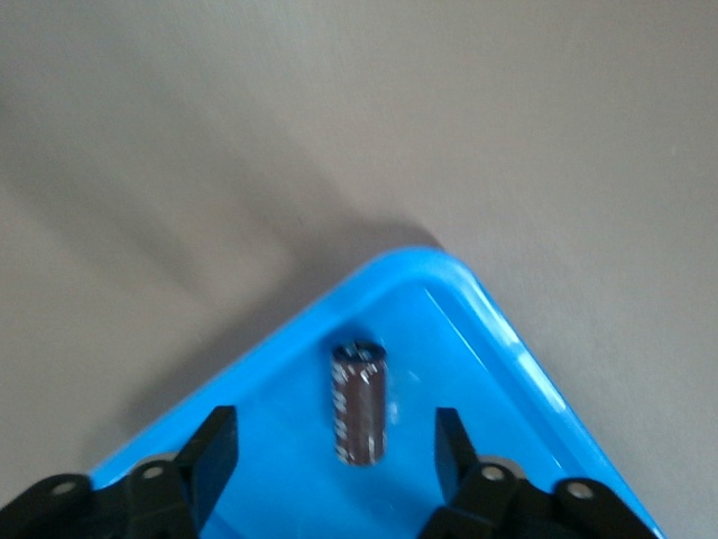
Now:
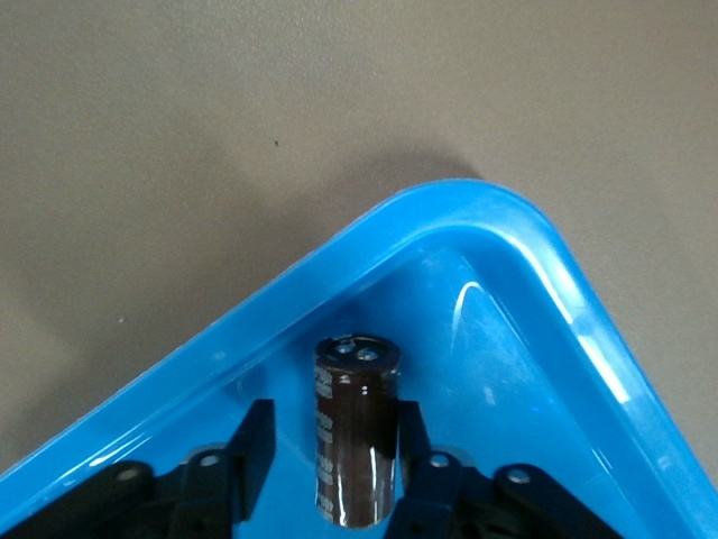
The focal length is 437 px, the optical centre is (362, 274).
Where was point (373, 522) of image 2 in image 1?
[371, 464]
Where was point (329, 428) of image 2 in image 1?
[343, 402]
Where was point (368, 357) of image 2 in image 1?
[366, 357]
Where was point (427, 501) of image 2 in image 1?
on the gripper
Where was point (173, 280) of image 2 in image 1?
[232, 309]
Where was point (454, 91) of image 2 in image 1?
[413, 183]
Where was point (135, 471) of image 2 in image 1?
on the gripper
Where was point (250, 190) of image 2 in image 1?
[283, 249]
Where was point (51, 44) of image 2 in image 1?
[154, 163]
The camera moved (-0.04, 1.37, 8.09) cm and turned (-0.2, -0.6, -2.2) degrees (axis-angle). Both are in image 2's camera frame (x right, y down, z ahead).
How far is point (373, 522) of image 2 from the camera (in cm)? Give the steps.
In image 1: (371, 464)
Lens distortion: small
Without the rotation = (371, 464) rotated by (0.2, 0.6, 2.2) degrees = (368, 463)
Parallax in y = 463 - 522 = -59 px
Pixels from centre = 463 - 274 = 189 px
Depth = (focal length * move down - pixels from centre * move ahead) / parallax = (437 * 1.37 - 189 * 8.09) / (-59) = (598.69 - 1529.01) / (-59) = -930.32 / (-59) = 15.8 cm
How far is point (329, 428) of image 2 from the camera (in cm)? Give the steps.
In image 1: (343, 402)
Lens distortion: small
Without the rotation = (343, 402) rotated by (0.2, 0.6, 2.2) degrees = (343, 400)
Parallax in y = 400 - 428 = -28 px
Pixels from centre = 400 - 274 = 126 px
Depth = (focal length * move down - pixels from centre * move ahead) / parallax = (437 * 1.37 - 126 * 8.09) / (-28) = (598.69 - 1019.34) / (-28) = -420.65 / (-28) = 15.0 cm
